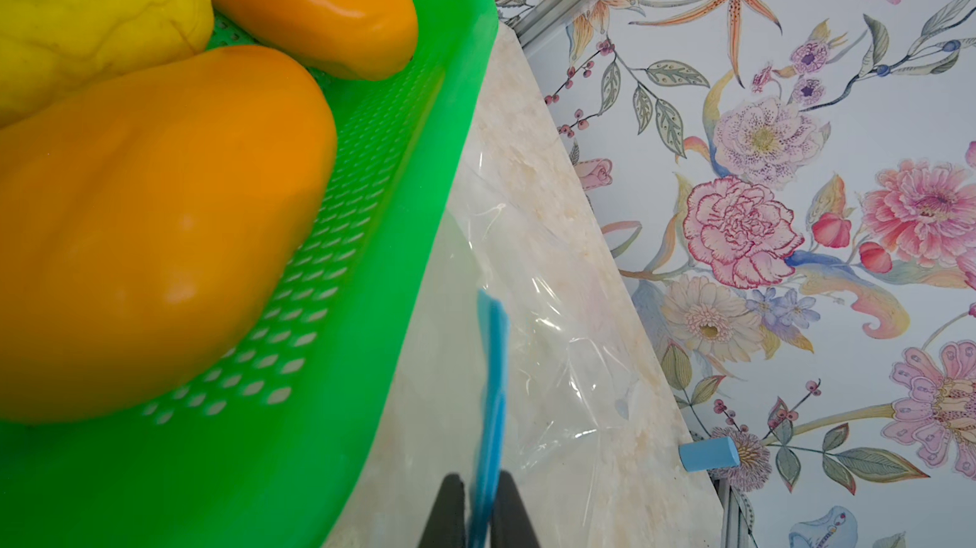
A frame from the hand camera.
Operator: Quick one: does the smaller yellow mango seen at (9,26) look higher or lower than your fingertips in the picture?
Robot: Higher.
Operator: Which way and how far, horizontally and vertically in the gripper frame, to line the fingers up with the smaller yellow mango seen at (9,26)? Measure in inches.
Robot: Left: 4.6 inches, then up: 3.5 inches.
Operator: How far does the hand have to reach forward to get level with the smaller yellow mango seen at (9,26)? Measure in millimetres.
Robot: 57 millimetres.
